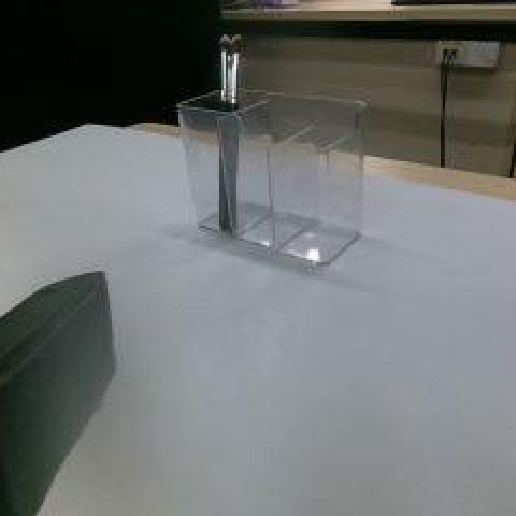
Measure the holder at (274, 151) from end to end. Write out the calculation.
Real size ≈ 13.2 cm
Edge pixels: (190, 174), (362, 179)
Apparent size = √((362 - 190)² + (179 - 174)²) = 172 px
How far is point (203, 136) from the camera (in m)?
0.337
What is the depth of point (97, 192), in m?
0.466
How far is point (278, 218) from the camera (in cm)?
33.0
